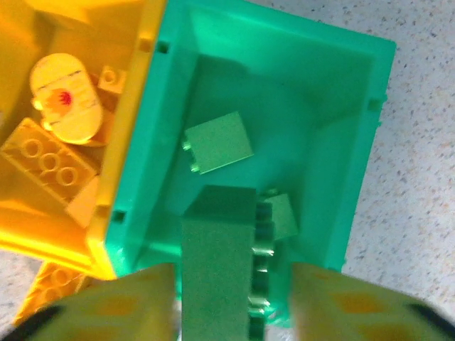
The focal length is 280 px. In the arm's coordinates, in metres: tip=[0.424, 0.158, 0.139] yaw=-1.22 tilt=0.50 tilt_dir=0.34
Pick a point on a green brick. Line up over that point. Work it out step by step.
Green brick: pixel (216, 262)
Where the gripper would land: (232, 276)
Gap right in the picture ≈ -0.004 m
Gap up in the picture ≈ 0.012 m
Picture right, in the arm's axes = (cos(yaw), sin(yaw)) = (cos(-1.22), sin(-1.22)) = (0.344, -0.939)
Picture up, in the arm's axes = (-sin(yaw), cos(yaw)) = (0.939, 0.344)
Move = gap right × picture right + gap up × picture up = -0.004 × (0.344, -0.939) + 0.012 × (0.939, 0.344) = (0.010, 0.008) m
New position = tip + move = (0.424, 0.158) + (0.010, 0.008) = (0.434, 0.166) m
Length of the move = √(0.010² + 0.008²) = 0.013 m
Lined up before moving (within 0.02 m)? 0.013 < 0.02, so yes
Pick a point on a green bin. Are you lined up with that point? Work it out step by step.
Green bin: pixel (342, 107)
Where the gripper would land: (232, 276)
Gap right in the picture ≈ 0.067 m
Gap up in the picture ≈ 0.076 m
Picture right, in the arm's axes = (cos(yaw), sin(yaw)) = (cos(-1.22), sin(-1.22)) = (0.344, -0.939)
Picture up, in the arm's axes = (-sin(yaw), cos(yaw)) = (0.939, 0.344)
Move = gap right × picture right + gap up × picture up = 0.067 × (0.344, -0.939) + 0.076 × (0.939, 0.344) = (0.094, -0.037) m
New position = tip + move = (0.424, 0.158) + (0.094, -0.037) = (0.518, 0.121) m
Length of the move = √(0.094² + (-0.037)²) = 0.101 m
Lined up (within 0.02 m)? 0.101 ≥ 0.02, so no
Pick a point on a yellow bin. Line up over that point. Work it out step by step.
Yellow bin: pixel (126, 121)
Where the gripper would land: (232, 276)
Gap right in the picture ≈ -0.053 m
Gap up in the picture ≈ 0.064 m
Picture right, in the arm's axes = (cos(yaw), sin(yaw)) = (cos(-1.22), sin(-1.22)) = (0.344, -0.939)
Picture up, in the arm's axes = (-sin(yaw), cos(yaw)) = (0.939, 0.344)
Move = gap right × picture right + gap up × picture up = -0.053 × (0.344, -0.939) + 0.064 × (0.939, 0.344) = (0.042, 0.072) m
New position = tip + move = (0.424, 0.158) + (0.042, 0.072) = (0.466, 0.230) m
Length of the move = √(0.042² + 0.072²) = 0.083 m
Lined up before moving (within 0.02 m)? 0.083 ≥ 0.02, so no
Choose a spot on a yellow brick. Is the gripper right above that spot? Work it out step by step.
Yellow brick: pixel (47, 291)
Where the gripper would land: (232, 276)
Gap right in the picture ≈ -0.135 m
Gap up in the picture ≈ -0.045 m
Picture right, in the arm's axes = (cos(yaw), sin(yaw)) = (cos(-1.22), sin(-1.22)) = (0.344, -0.939)
Picture up, in the arm's axes = (-sin(yaw), cos(yaw)) = (0.939, 0.344)
Move = gap right × picture right + gap up × picture up = -0.135 × (0.344, -0.939) + (-0.045) × (0.939, 0.344) = (-0.089, 0.111) m
New position = tip + move = (0.424, 0.158) + (-0.089, 0.111) = (0.335, 0.269) m
Length of the move = √((-0.089)² + 0.111²) = 0.142 m
Lined up (within 0.02 m)? 0.142 ≥ 0.02, so no
